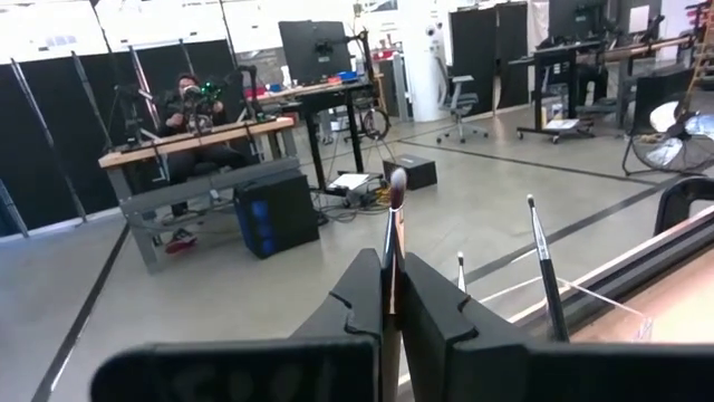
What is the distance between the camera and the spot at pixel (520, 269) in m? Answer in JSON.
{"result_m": 1.8}

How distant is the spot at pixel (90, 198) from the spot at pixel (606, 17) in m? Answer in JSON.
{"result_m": 5.6}

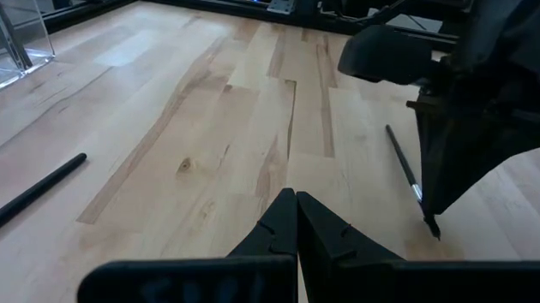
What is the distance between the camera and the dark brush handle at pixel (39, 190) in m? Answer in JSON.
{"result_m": 0.2}

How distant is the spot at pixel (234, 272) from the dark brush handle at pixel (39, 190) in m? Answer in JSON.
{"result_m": 0.2}

